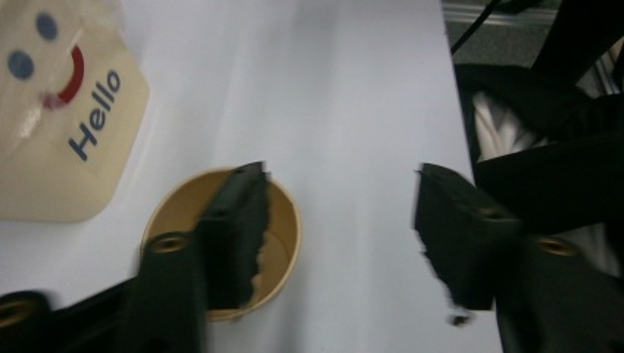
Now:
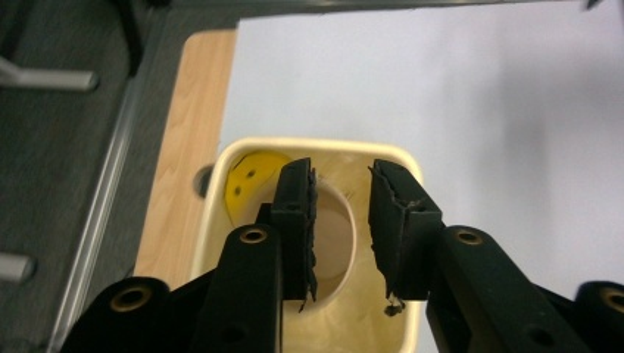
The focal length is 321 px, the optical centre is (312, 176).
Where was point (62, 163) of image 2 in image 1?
out of view
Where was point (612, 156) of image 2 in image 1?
[406, 39]
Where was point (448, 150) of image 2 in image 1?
[233, 30]
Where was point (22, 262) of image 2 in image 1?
out of view
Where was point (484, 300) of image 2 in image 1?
on the gripper
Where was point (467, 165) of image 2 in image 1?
[251, 44]
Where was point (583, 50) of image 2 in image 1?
out of view
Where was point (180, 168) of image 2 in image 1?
out of view
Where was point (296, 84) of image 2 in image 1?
out of view
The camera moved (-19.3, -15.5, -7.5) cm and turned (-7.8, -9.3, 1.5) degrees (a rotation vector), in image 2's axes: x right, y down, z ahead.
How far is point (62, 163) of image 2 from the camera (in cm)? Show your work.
Same point in image 1: out of view, so can't triangulate
Estimated depth ≈ 126.0 cm
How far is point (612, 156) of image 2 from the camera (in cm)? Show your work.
Same point in image 1: (406, 39)
Lens distortion: small
Without the rotation = (406, 39) rotated by (7.8, 9.3, -1.5) degrees = (471, -31)
Disparity in y = -31 - 156 = -187 px
Pixels from centre = -31 - 176 = -207 px
Depth = (focal length × move down - pixels from centre × move ahead) / disparity = (321 × (-15.5) - (-207) × (-7.5)) / (-187) = (-4975.5 - 1552.5) / (-187) = -6528 / (-187) = 34.9 cm
